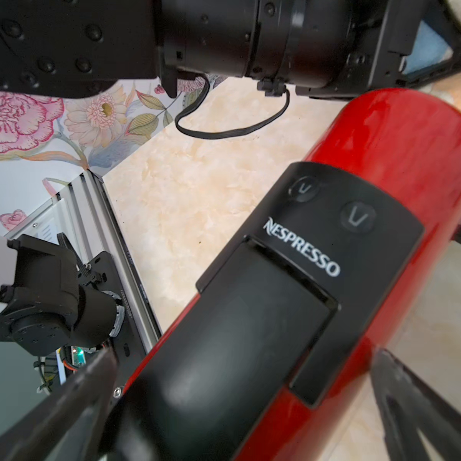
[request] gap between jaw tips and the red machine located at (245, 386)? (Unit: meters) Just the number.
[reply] 0.013
